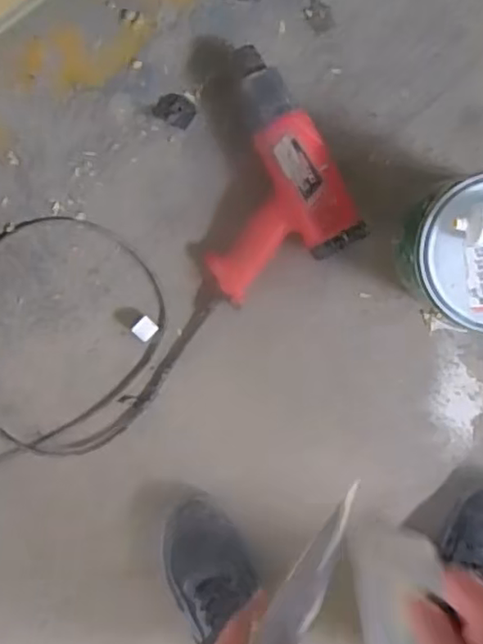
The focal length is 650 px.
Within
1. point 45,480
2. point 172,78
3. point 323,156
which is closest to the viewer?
point 323,156

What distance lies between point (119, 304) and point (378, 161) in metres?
0.363

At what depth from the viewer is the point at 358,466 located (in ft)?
2.714

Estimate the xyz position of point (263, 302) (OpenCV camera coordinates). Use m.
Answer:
(0.027, -0.024, 0.802)

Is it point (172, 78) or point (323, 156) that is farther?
point (172, 78)

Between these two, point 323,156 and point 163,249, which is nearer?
point 323,156

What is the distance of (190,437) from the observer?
2.766ft

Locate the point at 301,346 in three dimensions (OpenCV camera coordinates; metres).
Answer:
(0.075, 0.030, 0.815)

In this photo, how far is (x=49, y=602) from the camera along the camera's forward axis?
0.917 m

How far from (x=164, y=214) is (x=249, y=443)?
0.308 metres

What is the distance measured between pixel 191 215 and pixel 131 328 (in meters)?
0.157

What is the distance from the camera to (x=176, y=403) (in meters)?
0.835

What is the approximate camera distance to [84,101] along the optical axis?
2.586ft

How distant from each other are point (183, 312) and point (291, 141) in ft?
0.843

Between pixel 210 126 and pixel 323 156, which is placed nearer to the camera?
pixel 323 156

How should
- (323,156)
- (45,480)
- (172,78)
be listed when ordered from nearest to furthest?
(323,156) < (172,78) < (45,480)

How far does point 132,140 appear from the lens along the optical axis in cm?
79.3

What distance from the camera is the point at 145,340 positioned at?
809 mm

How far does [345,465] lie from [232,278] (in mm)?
275

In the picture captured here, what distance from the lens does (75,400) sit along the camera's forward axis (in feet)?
2.775

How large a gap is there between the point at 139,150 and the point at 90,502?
46.3cm

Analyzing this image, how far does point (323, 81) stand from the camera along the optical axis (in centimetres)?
76.2

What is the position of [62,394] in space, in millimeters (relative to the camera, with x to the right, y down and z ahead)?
(-227, 91, 846)
